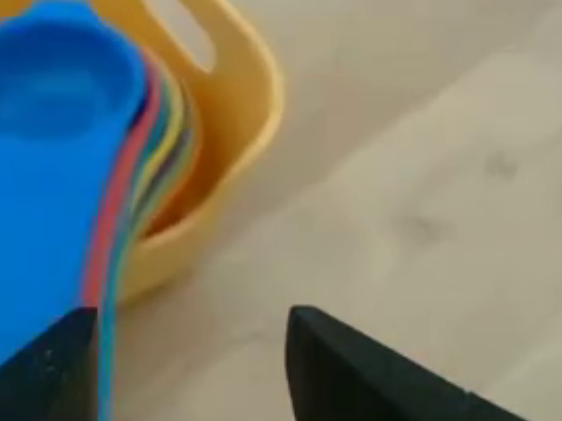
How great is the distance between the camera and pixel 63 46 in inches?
7.37

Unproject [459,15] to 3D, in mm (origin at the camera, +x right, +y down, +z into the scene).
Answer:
(82, -93, 349)

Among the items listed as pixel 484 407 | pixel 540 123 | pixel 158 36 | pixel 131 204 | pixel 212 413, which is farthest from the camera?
pixel 540 123

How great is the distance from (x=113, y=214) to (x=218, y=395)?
82mm

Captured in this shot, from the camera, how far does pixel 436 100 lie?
31.2cm

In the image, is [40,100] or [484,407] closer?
[484,407]

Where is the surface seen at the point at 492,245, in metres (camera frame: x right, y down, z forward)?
(0.076, 0.013, 0.269)

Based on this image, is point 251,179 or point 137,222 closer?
point 137,222

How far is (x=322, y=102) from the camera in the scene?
0.984ft

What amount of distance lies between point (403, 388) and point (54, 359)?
0.042 metres

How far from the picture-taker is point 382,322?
9.48 inches

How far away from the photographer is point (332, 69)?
31.3cm

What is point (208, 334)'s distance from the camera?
22.5 centimetres

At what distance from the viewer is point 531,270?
10.46 inches

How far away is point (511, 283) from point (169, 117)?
0.143 m

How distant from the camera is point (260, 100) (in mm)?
199

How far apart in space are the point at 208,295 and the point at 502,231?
0.116 meters

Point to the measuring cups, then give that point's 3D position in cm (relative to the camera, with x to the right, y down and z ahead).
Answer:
(52, 131), at (-6.3, -2.2, 17.8)
